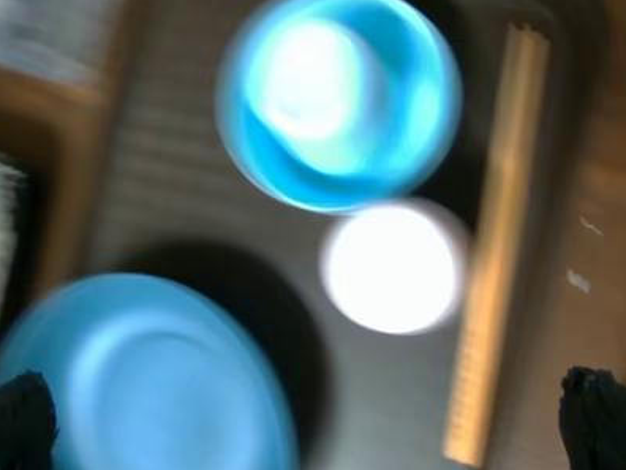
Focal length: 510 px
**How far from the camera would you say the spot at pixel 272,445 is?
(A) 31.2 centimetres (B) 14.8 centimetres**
(A)

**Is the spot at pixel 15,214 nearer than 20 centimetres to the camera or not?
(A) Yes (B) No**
(B)

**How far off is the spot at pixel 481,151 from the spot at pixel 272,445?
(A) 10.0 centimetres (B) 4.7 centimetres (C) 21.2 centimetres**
(C)

